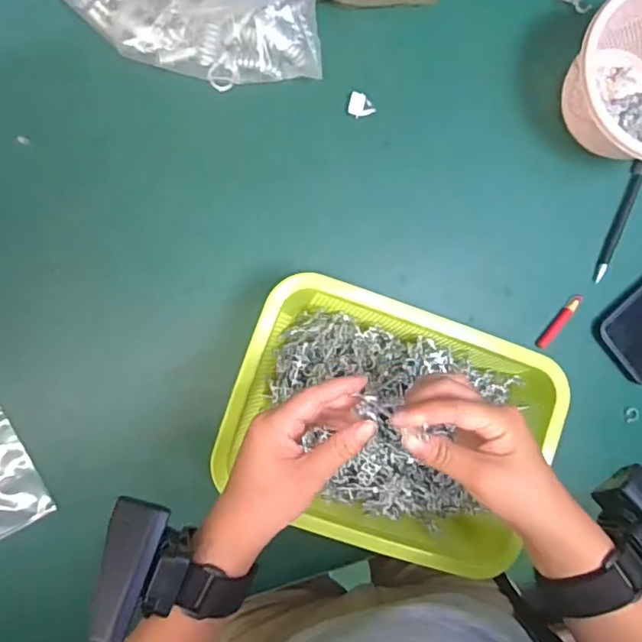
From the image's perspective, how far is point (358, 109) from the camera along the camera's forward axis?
0.506 metres

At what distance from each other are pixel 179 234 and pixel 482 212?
292 millimetres

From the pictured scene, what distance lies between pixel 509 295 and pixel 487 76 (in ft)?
0.690

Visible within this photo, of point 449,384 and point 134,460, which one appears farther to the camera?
point 134,460

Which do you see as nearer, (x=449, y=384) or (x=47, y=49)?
(x=449, y=384)

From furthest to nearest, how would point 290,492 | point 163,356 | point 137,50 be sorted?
point 163,356 → point 137,50 → point 290,492

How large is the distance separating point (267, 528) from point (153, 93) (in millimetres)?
390

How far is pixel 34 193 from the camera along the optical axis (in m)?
0.494

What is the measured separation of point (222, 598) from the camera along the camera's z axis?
0.311m

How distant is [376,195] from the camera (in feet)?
1.703

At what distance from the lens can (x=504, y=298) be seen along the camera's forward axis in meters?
0.534

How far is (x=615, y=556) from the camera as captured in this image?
31.8 cm

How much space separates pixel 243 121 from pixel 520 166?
269 millimetres

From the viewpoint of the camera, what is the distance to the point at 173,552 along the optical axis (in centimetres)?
29.6

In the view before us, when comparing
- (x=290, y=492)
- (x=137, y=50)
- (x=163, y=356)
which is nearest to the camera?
(x=290, y=492)

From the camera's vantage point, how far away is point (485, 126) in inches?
20.80

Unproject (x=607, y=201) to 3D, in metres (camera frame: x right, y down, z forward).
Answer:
(0.281, -0.117, 0.541)

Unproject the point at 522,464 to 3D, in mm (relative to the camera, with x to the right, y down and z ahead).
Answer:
(117, 83, 321)

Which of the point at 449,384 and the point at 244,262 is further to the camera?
the point at 244,262

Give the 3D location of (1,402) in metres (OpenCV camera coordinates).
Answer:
(-0.279, 0.071, 0.484)

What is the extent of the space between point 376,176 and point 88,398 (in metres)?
0.336

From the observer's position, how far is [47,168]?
495mm

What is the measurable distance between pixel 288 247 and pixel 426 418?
0.259 meters
